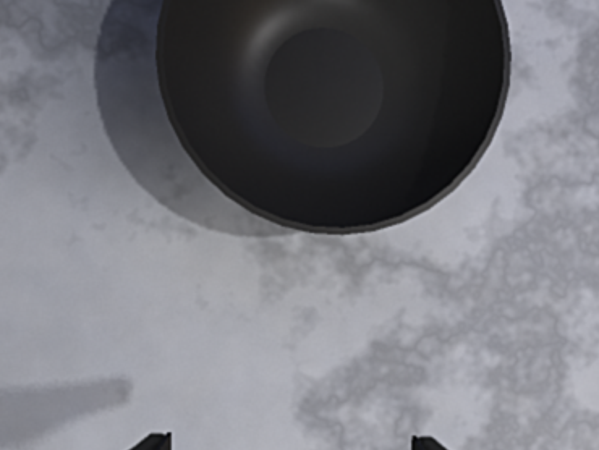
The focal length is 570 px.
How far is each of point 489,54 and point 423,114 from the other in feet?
0.135

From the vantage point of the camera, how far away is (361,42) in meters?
0.289

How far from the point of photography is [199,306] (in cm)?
28.1

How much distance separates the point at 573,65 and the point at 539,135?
0.134ft

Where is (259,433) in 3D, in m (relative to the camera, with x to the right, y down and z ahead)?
(-0.020, 0.105, 0.281)

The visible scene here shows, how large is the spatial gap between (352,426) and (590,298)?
142mm

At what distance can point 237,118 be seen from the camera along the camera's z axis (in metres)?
0.276

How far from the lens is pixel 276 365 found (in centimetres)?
28.3

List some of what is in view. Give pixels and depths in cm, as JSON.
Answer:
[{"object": "bowl", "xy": [334, 75], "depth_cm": 28.7}]

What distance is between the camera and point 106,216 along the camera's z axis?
0.280m

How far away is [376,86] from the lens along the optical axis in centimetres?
28.8

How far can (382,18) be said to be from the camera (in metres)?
0.285

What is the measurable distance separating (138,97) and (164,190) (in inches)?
1.86

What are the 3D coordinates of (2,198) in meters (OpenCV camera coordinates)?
(-0.144, -0.013, 0.277)

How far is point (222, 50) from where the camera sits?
27.3cm
